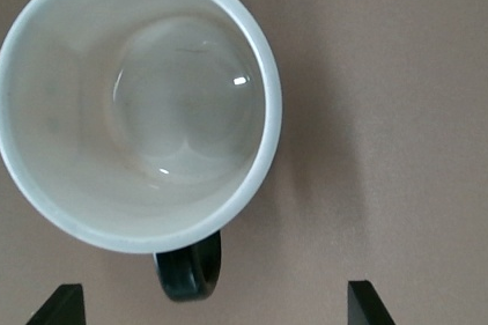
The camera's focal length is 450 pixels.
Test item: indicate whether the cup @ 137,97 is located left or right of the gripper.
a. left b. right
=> a
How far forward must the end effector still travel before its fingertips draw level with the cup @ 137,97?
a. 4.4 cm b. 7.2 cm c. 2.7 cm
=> b
